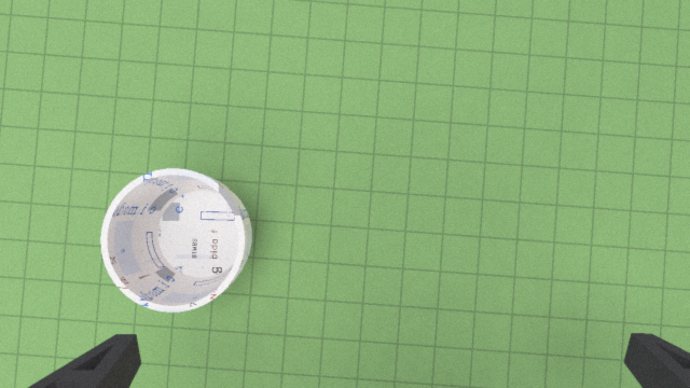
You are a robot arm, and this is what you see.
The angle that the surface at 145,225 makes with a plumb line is 13°.
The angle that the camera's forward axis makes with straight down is 1°.
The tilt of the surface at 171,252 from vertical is 90°.
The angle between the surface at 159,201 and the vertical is 13°.
